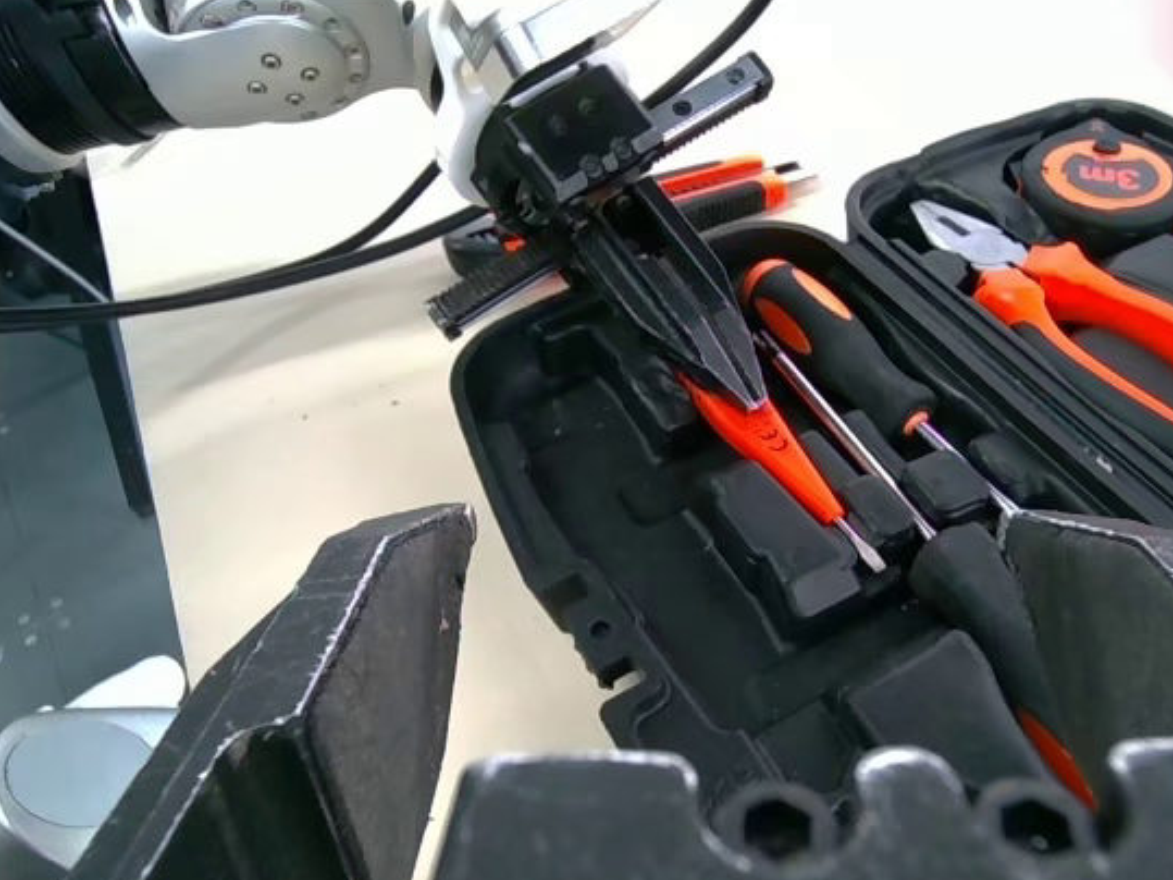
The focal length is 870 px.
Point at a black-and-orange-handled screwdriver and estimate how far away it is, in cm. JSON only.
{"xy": [810, 321], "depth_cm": 27.1}
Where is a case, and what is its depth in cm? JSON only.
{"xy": [758, 658], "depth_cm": 21.7}
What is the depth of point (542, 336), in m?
0.28
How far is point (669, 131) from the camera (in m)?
0.24
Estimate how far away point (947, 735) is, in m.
0.19
